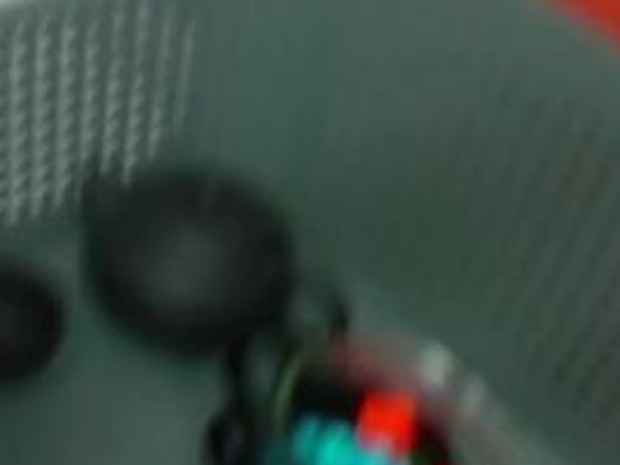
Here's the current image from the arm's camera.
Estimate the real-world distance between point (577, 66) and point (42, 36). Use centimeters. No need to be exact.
Point (577, 66) and point (42, 36) sit about 18 cm from each other.
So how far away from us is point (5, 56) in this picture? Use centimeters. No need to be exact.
Point (5, 56) sits 48 cm from the camera.
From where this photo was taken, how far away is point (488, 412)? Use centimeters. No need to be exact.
The image puts point (488, 412) at a depth of 54 cm.
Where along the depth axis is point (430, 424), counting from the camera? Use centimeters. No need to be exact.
The camera is separated from point (430, 424) by 45 cm.
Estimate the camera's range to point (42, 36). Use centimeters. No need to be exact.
The estimated depth of point (42, 36) from the camera is 48 cm.
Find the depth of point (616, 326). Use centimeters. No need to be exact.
The camera sees point (616, 326) at a depth of 49 cm.
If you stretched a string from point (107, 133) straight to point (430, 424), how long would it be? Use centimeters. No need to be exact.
Point (107, 133) and point (430, 424) sit about 18 cm from each other.
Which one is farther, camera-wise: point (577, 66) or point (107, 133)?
From the camera's viewpoint, the farther of point (577, 66) and point (107, 133) is point (107, 133).
